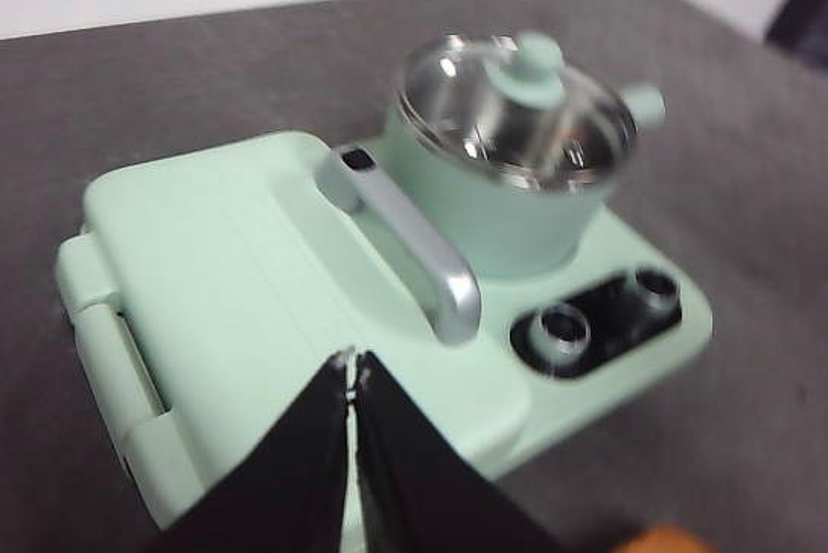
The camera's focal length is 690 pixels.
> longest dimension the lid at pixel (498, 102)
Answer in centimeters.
Probably 15.0 cm.
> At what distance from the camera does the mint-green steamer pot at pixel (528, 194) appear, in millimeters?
That's 393 mm.
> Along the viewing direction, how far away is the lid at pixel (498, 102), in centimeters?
43.1 cm from the camera.
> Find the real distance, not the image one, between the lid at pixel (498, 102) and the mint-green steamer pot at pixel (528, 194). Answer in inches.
Somewhere around 2.8 in.
